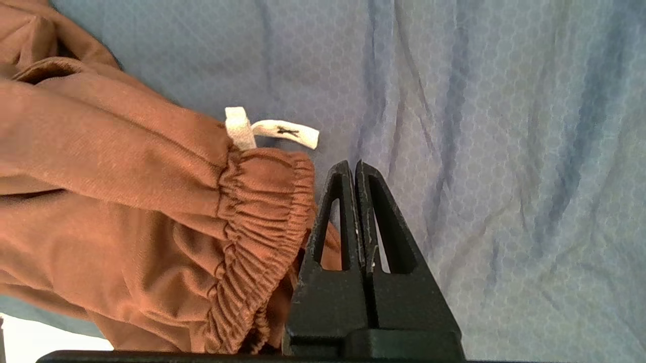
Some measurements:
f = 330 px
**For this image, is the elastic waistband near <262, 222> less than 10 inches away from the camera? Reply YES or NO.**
YES

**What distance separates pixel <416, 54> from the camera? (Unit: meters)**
0.191 meters

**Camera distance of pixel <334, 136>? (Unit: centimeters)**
20.9 centimeters

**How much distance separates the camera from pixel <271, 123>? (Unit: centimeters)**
21.2 centimeters

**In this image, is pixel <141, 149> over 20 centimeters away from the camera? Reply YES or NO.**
NO

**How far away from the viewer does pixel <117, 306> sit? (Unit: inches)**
8.4 inches

